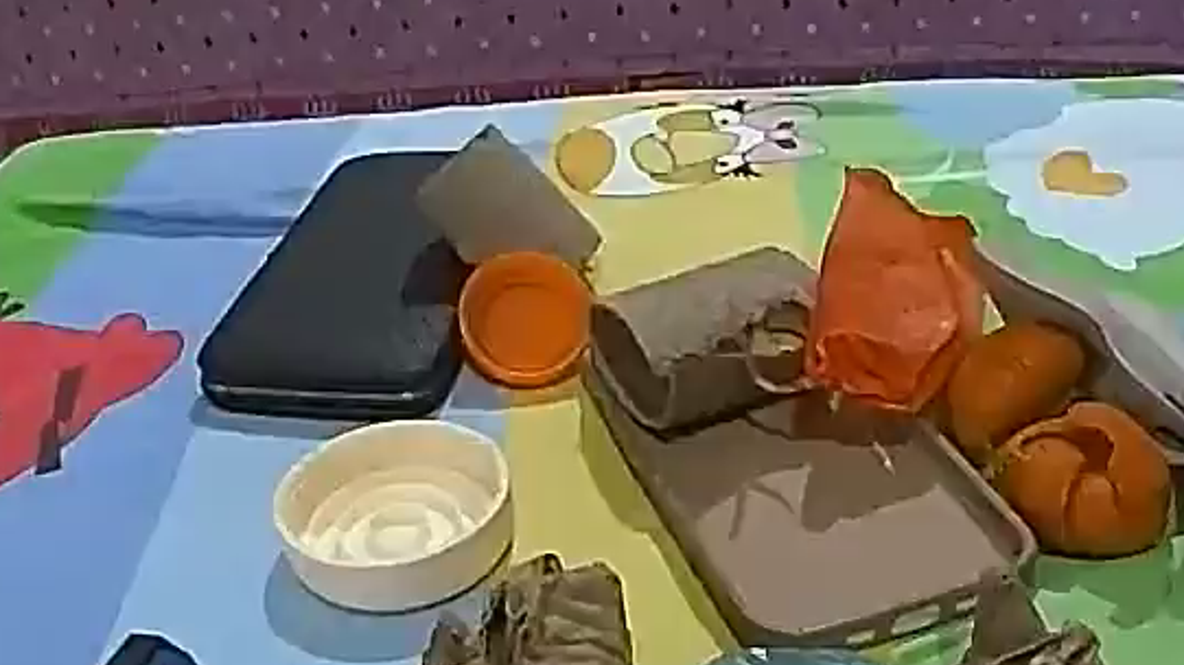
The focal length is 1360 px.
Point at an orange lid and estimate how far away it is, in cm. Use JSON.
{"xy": [521, 313], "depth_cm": 40.5}
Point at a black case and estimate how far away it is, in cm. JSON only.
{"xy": [346, 281], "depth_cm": 42.7}
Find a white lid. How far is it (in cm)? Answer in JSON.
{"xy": [390, 510], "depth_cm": 33.2}
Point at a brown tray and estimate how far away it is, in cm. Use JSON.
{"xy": [823, 510], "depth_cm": 33.8}
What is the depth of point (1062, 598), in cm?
30.6
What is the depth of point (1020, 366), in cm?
35.1
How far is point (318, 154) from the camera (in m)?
0.554
